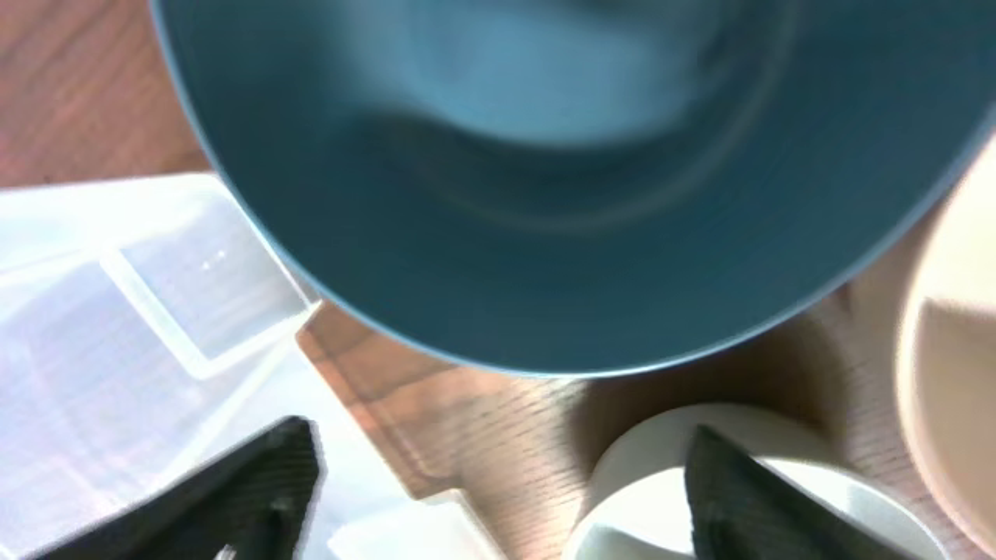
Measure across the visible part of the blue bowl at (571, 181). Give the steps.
Physical size ≈ 15.1 cm
Opposite edges: (231, 188), (948, 188)
Size in pixels = 948 - 231 = 717 px
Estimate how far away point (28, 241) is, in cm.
21.9
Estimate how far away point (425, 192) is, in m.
0.167
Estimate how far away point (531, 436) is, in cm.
21.1
